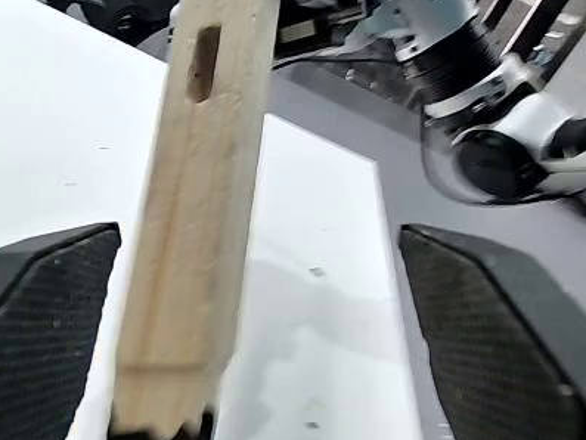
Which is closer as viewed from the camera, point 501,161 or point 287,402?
point 287,402

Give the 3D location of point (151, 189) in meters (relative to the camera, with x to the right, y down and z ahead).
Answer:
(-0.049, -0.010, 0.151)

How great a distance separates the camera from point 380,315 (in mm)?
404

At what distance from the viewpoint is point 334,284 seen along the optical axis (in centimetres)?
41.4

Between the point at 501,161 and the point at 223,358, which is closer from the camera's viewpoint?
the point at 223,358

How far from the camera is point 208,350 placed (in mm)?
131

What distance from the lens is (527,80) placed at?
0.372 meters

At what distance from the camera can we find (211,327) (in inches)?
5.27

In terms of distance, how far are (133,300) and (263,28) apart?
11.6cm

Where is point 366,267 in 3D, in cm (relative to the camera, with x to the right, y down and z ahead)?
(7.4, 4.9, 46.4)

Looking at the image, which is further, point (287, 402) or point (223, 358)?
point (287, 402)

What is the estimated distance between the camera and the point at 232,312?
146 mm

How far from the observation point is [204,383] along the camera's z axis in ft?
0.422

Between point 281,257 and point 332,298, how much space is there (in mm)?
59

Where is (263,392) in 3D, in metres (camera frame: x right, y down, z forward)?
(-0.019, 0.107, 0.280)

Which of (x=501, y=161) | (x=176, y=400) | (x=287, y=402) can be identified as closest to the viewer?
(x=176, y=400)

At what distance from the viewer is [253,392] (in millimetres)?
276

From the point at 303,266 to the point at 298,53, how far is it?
0.212 m

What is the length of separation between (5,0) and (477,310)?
83.6 cm

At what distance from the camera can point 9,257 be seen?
6.7cm

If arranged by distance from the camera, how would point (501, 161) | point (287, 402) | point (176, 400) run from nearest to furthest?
1. point (176, 400)
2. point (287, 402)
3. point (501, 161)

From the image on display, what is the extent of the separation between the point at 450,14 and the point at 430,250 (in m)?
0.300

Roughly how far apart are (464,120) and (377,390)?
0.221 m
